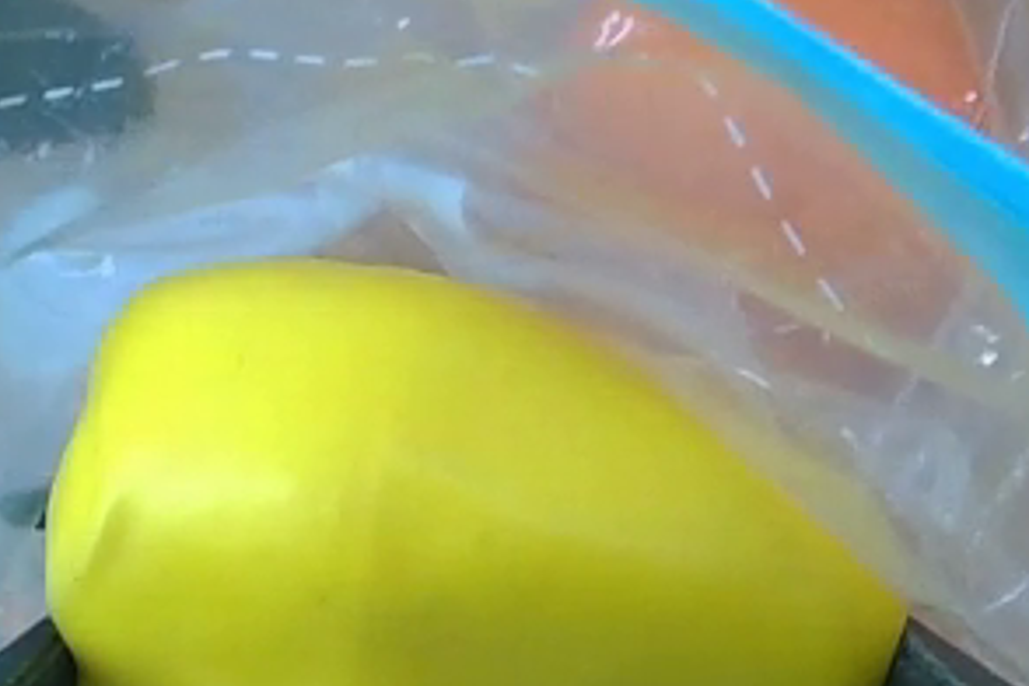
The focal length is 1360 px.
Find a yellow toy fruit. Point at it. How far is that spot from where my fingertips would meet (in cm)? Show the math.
Where the fingertips would meet: at (496, 659), depth: about 14.9 cm
Yellow toy fruit: at (456, 656), depth: about 11.4 cm
Ahead = object depth - fingertip depth = 11.4 - 14.9 = -3.5 cm
Right of the fingertips: about -0.3 cm
Down from the fingertips: about -0.5 cm
Distance = sqrt(ahead^2 + right^2 + down^2) = sqrt((-3.5)^2 + (-0.3)^2 + (-0.5)^2) = 3.5 cm
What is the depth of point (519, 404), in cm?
11.8
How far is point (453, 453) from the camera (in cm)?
11.4
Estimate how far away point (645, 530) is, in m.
0.117
